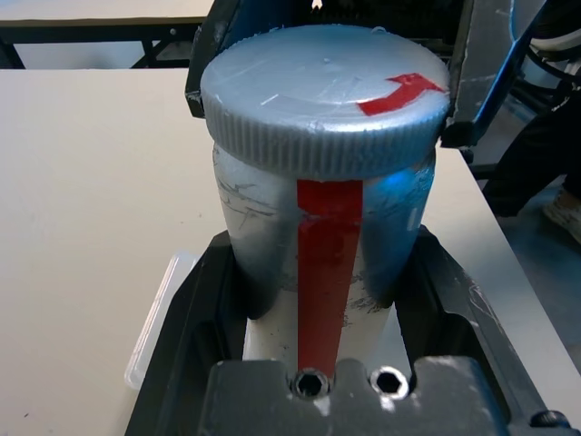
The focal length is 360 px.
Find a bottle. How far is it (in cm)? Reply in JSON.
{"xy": [332, 272], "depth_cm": 8.2}
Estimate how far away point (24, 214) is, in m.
0.33
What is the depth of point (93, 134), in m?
0.45
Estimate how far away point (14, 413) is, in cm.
19.7
